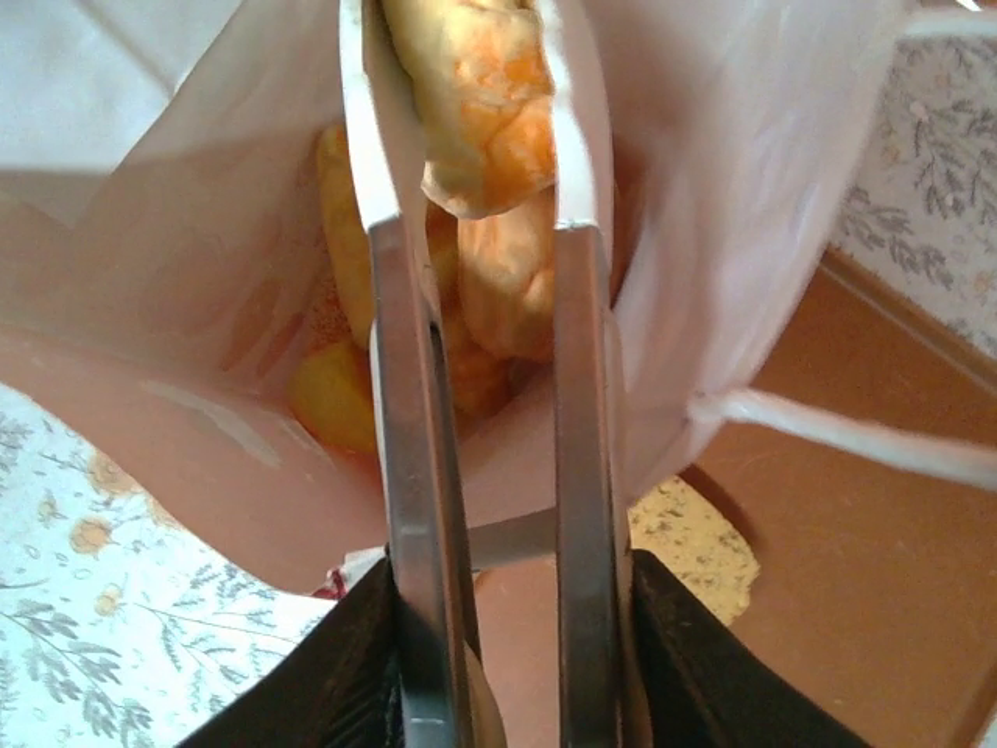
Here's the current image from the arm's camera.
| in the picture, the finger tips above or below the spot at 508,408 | below |
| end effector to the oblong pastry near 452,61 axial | 0.067 meters |
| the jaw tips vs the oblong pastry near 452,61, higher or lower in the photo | lower |
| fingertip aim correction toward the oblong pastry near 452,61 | 0.012 meters left, 0.074 meters up |
